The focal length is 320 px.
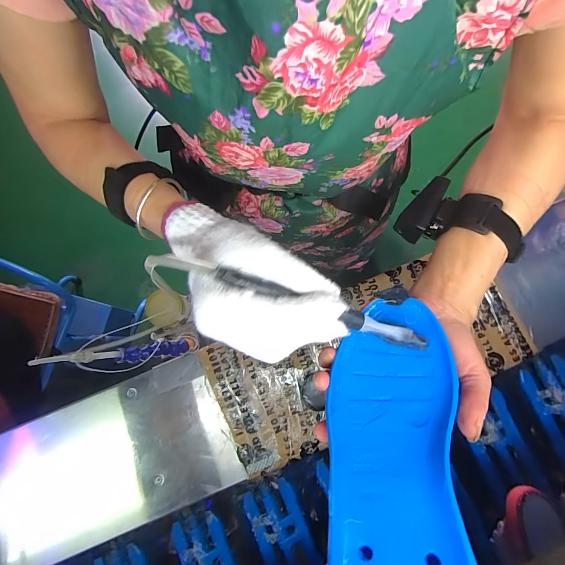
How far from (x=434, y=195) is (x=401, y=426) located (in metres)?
0.226

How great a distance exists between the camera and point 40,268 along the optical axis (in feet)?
4.135

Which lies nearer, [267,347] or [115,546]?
[267,347]

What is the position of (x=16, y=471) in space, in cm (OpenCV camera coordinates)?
(-100.8, 71.6, 120.5)

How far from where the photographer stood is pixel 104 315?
3.626 feet

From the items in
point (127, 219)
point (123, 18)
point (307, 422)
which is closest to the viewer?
point (123, 18)

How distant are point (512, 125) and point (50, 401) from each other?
44.68 inches

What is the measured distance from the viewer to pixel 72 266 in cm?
138.5

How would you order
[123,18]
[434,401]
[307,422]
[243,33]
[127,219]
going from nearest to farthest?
[243,33]
[123,18]
[434,401]
[127,219]
[307,422]

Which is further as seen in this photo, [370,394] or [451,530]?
[370,394]

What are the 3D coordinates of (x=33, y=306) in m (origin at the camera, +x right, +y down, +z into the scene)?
(-0.676, 0.065, 0.863)

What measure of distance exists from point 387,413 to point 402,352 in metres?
0.050

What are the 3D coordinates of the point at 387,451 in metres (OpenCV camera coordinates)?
(0.070, 0.111, 0.211)

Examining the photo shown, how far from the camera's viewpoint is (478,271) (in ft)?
0.927

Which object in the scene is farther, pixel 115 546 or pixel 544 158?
pixel 115 546

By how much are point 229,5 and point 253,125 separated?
0.060 m

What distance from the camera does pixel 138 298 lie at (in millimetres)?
1292

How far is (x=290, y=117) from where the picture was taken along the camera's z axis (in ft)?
0.591

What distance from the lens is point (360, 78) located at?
17.5cm

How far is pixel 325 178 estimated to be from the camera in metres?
0.265

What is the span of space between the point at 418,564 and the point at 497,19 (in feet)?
0.941

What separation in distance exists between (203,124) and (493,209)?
25.6 centimetres

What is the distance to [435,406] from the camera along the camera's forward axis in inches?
8.71
